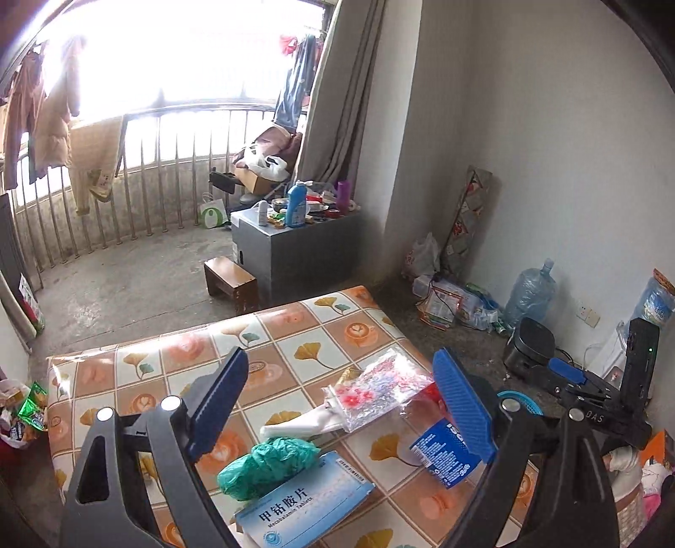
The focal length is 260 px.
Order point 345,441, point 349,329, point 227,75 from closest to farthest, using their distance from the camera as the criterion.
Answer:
point 345,441
point 349,329
point 227,75

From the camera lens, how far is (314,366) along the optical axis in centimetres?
38.5

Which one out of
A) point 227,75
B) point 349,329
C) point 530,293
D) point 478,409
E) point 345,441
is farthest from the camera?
point 227,75

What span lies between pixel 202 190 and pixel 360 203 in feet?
4.424

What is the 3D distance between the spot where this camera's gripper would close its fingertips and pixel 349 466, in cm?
19.4

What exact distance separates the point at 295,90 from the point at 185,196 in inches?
46.39

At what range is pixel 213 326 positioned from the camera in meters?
0.422

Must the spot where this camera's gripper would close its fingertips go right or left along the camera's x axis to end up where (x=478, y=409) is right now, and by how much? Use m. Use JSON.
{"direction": "right", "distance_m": 0.046}

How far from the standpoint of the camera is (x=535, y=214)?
44.05 inches

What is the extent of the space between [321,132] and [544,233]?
1353 mm

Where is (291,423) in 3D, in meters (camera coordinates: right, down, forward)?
(-0.055, 0.165, 0.272)

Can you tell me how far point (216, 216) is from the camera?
1.899m

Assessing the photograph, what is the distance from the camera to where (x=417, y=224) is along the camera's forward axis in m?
1.460

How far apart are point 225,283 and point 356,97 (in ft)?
3.771

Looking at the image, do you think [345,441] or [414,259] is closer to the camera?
[345,441]

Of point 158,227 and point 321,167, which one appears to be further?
point 158,227

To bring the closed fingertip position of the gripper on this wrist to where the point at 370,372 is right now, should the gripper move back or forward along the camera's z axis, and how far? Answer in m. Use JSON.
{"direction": "forward", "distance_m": 0.206}

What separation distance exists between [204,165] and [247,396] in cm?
202.9

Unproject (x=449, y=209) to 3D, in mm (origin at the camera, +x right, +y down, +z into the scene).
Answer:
(711, -478, 1496)

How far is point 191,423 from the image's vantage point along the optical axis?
62 mm

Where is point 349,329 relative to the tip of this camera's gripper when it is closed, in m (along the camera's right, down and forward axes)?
(0.021, 0.047, 0.331)

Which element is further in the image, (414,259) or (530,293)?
(414,259)

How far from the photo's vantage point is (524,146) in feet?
3.376

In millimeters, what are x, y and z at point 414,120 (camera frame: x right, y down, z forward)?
(369, -791, 1035)

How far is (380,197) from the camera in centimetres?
127.8

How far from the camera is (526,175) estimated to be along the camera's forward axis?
1.084 m

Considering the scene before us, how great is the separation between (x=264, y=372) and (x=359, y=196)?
1.226 meters
